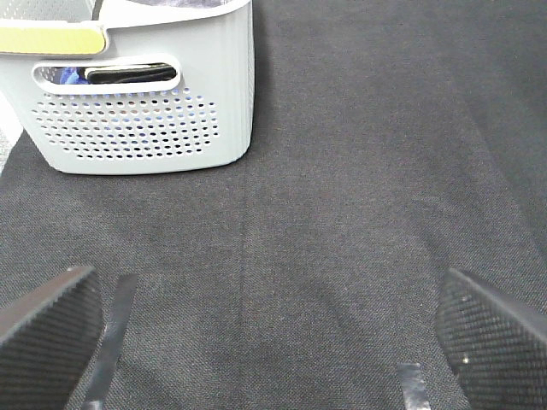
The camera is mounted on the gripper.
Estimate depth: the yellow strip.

12.7 in

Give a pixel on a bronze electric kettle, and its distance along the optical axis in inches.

not in frame

